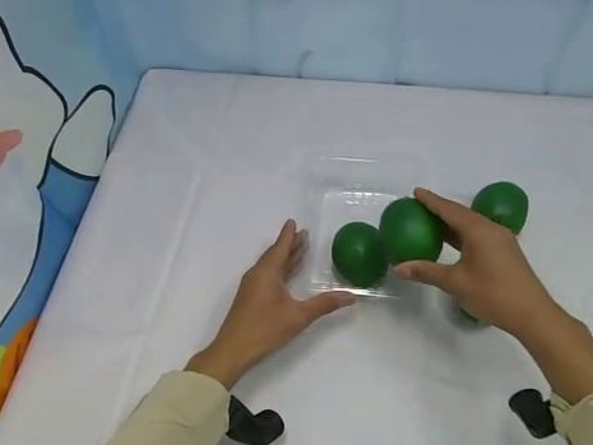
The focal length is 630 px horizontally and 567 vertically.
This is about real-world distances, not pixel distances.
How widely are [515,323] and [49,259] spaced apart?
0.456 metres

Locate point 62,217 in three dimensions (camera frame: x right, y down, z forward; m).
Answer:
(-0.247, -0.007, 0.665)

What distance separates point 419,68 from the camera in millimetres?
765

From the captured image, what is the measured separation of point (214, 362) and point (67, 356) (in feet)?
0.603

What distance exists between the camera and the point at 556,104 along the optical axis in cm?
75.7

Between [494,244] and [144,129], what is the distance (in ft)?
1.517

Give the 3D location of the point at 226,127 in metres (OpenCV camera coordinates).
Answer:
(-0.084, -0.128, 0.750)

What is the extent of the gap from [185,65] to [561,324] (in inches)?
22.54

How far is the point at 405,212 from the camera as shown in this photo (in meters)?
0.536

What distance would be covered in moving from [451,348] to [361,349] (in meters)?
0.086

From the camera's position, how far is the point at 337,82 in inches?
31.44

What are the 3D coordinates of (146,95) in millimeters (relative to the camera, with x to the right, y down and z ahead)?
(-189, -178, 786)

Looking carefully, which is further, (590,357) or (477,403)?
(477,403)

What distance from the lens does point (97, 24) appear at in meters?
0.663

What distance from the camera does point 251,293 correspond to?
556 mm

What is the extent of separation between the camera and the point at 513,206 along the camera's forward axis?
631 mm

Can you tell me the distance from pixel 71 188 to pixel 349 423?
39.0 cm

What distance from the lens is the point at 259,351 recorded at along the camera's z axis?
0.540 meters

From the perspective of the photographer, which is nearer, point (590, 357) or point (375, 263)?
point (590, 357)

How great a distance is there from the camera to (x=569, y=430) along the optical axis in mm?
410
